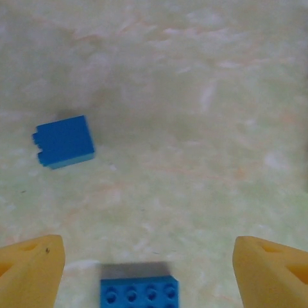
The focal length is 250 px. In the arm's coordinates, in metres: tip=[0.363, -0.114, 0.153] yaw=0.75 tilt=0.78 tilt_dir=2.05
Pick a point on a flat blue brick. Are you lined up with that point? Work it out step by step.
Flat blue brick: at (140, 292)
Spot straight below the gripper: (110, 221)
Error right in the image ≈ 0.023 m
Error up in the image ≈ -0.054 m
Image right, in the arm's axes = (cos(yaw), sin(yaw)) = (cos(0.75), sin(0.75)) = (0.732, 0.682)
Image up, in the arm's axes = (-sin(yaw), cos(yaw)) = (-0.682, 0.732)
Move = error right × image right + error up × image up = 0.023 × (0.732, 0.682) + (-0.054) × (-0.682, 0.732) = (0.054, -0.024) m
New position = tip + move = (0.363, -0.114) + (0.054, -0.024) = (0.417, -0.138) m
Distance to move = √(0.054² + (-0.024)²) = 0.059 m
Lined up (within 0.02 m)? 0.059 ≥ 0.02, so no
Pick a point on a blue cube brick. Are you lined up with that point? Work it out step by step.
Blue cube brick: at (63, 142)
Spot straight below the gripper: (110, 221)
Error right in the image ≈ -0.042 m
Error up in the image ≈ 0.060 m
Image right, in the arm's axes = (cos(yaw), sin(yaw)) = (cos(0.75), sin(0.75)) = (0.732, 0.682)
Image up, in the arm's axes = (-sin(yaw), cos(yaw)) = (-0.682, 0.732)
Move = error right × image right + error up × image up = -0.042 × (0.732, 0.682) + 0.060 × (-0.682, 0.732) = (-0.072, 0.015) m
New position = tip + move = (0.363, -0.114) + (-0.072, 0.015) = (0.291, -0.099) m
Distance to move = √((-0.072)² + 0.015²) = 0.074 m
Lined up (within 0.02 m)? 0.074 ≥ 0.02, so no
